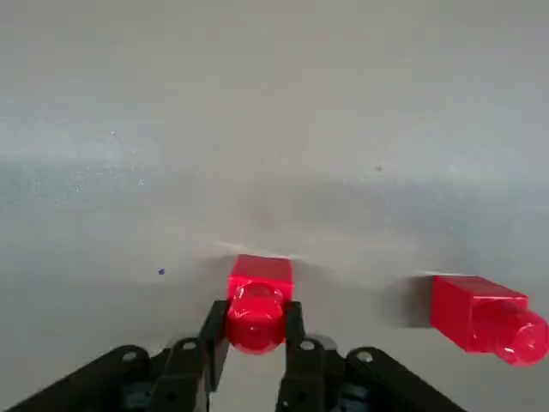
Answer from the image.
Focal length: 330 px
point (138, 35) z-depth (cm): 18.3
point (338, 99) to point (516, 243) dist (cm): 14.0
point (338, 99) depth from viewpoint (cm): 19.1
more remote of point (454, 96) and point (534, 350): point (454, 96)
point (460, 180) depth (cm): 19.7
